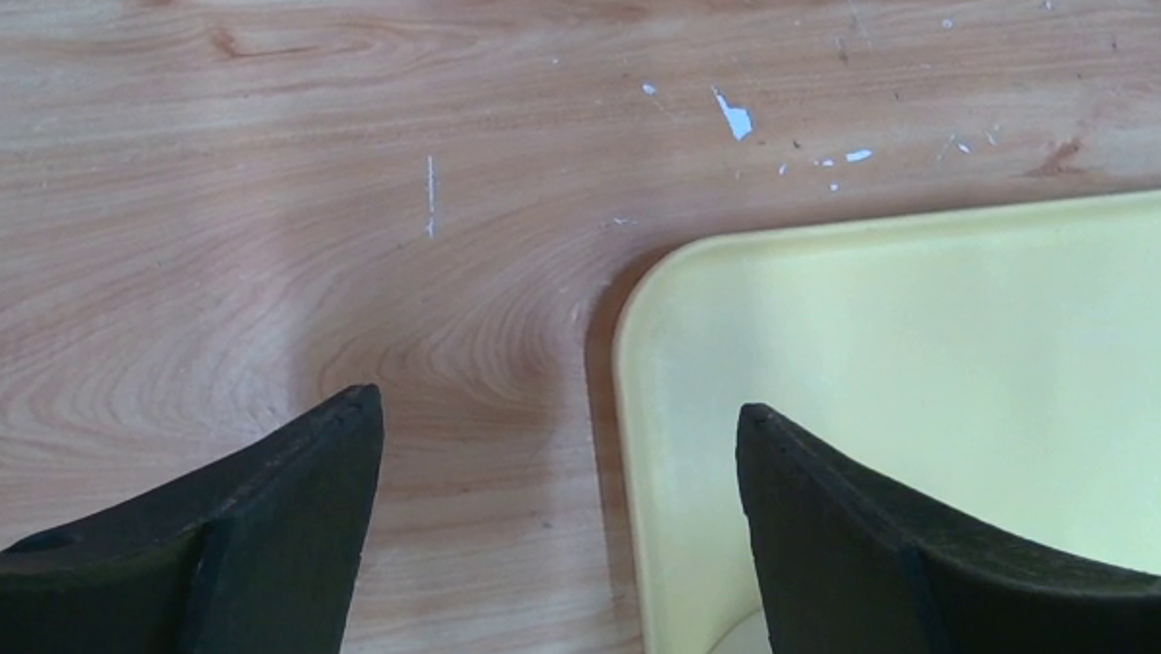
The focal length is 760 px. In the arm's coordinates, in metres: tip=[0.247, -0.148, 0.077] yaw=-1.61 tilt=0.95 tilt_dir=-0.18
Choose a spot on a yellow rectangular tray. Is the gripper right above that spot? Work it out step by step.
Yellow rectangular tray: pixel (979, 353)
Going straight down, the gripper lands at: (513, 399)
Error right in the image ≈ 0.148 m
Error up in the image ≈ 0.016 m
Image right, in the arm's axes = (cos(yaw), sin(yaw)) = (cos(-1.61), sin(-1.61)) = (-0.039, -0.999)
Image up, in the arm's axes = (-sin(yaw), cos(yaw)) = (0.999, -0.039)
Move = error right × image right + error up × image up = 0.148 × (-0.039, -0.999) + 0.016 × (0.999, -0.039) = (0.010, -0.148) m
Goal = tip + move = (0.247, -0.148) + (0.010, -0.148) = (0.257, -0.296) m
Length of the move = √(0.010² + (-0.148)²) = 0.148 m
Lined up (within 0.02 m)? 0.148 ≥ 0.02, so no
